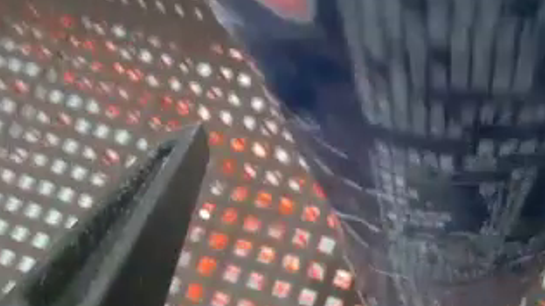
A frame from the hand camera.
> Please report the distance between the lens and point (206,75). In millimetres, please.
296 millimetres.
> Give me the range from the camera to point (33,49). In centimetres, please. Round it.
33 centimetres.
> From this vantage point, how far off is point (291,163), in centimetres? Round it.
26 centimetres.
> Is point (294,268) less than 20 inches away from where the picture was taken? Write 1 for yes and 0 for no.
1
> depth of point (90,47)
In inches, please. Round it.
13 inches.
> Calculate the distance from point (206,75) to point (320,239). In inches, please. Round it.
4 inches.
